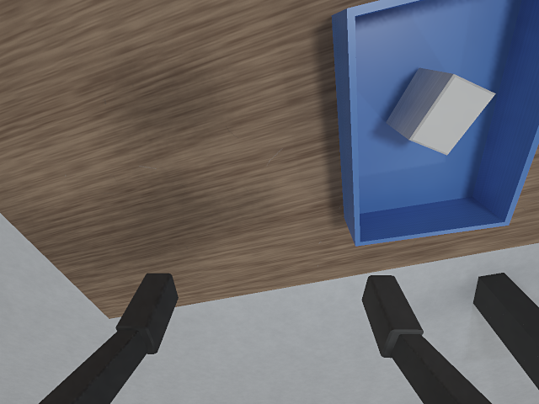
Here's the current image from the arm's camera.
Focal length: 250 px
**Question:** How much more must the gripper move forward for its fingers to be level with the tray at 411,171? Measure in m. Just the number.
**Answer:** 0.158

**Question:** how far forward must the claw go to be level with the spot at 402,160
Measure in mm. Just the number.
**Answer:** 157

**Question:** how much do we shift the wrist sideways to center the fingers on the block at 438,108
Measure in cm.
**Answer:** right 10.8

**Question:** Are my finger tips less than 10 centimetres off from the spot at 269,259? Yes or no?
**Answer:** no

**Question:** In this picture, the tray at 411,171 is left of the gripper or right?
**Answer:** right

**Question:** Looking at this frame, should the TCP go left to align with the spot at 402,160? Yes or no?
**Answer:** no

